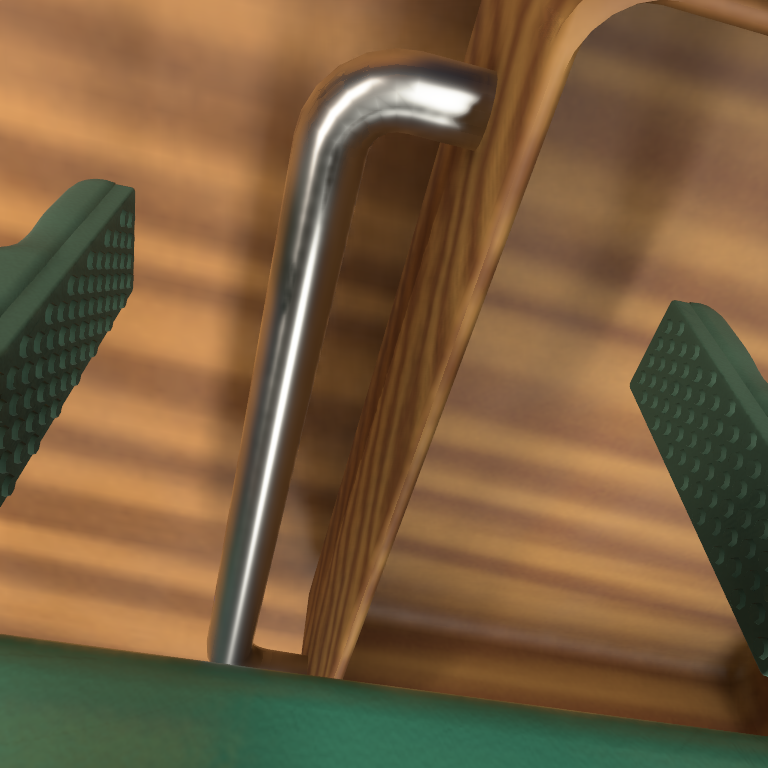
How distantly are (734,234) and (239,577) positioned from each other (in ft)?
0.46

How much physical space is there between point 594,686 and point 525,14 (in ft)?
0.73

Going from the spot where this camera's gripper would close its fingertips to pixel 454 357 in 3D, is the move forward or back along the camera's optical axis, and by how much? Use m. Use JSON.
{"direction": "back", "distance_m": 0.041}

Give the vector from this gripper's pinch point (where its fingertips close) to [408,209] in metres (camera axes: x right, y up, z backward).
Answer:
(0.002, 0.025, -0.033)

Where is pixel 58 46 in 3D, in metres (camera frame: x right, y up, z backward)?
(-0.070, 0.073, -0.158)

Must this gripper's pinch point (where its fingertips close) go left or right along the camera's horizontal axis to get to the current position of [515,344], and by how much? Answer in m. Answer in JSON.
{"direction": "right", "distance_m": 0.030}

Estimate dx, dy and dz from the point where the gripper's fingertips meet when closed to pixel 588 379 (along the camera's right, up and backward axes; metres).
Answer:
(0.050, -0.016, -0.048)

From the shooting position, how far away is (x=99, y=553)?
254 millimetres

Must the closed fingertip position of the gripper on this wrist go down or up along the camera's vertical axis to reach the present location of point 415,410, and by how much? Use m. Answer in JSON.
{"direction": "down", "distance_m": 0.022}

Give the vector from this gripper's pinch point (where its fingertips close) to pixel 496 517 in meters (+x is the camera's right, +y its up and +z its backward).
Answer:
(0.031, -0.059, -0.079)

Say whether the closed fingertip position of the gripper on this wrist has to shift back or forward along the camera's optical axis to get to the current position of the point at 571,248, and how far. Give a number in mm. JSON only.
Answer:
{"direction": "forward", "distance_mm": 26}

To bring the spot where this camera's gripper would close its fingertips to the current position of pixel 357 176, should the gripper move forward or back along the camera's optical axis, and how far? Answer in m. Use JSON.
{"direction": "back", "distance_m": 0.029}

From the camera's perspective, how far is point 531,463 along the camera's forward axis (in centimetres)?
21.1

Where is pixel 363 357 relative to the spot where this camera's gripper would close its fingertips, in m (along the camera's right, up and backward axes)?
(-0.009, -0.010, -0.058)

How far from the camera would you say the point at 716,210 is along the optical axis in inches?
6.50

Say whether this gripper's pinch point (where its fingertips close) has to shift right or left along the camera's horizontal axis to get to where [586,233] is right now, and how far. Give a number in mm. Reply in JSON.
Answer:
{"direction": "right", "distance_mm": 43}

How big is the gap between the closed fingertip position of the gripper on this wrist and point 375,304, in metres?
0.05

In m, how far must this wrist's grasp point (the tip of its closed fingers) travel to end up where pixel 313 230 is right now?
0.03

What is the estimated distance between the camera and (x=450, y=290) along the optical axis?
0.11m

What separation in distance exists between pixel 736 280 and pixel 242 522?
12.9cm
